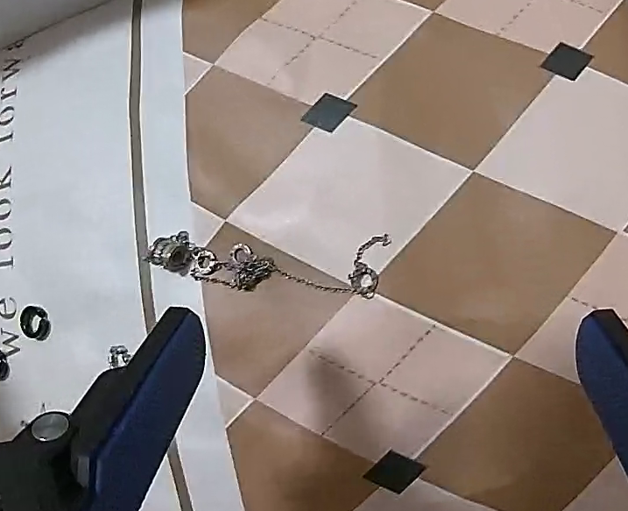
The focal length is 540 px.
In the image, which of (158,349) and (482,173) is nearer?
(158,349)

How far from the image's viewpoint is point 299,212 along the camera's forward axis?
0.579 feet

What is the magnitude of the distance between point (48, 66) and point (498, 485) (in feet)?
0.795

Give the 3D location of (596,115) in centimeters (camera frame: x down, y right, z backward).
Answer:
(-4.4, 9.2, -15.4)

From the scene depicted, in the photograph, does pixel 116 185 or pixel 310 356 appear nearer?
pixel 310 356

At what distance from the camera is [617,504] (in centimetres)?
14.1

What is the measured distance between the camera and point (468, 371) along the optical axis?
0.519 ft

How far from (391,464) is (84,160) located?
15.9 cm

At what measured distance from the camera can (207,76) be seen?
0.191m

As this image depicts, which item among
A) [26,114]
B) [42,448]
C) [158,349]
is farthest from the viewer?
[26,114]

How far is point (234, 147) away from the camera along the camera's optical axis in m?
0.185

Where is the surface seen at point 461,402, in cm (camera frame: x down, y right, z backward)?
(4.6, 4.4, -15.8)

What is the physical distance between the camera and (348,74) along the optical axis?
177 millimetres

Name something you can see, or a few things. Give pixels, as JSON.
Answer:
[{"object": "thin necklace", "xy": [263, 266]}]

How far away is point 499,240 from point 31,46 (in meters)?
0.221

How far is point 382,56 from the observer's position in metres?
0.175

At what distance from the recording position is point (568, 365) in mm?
150
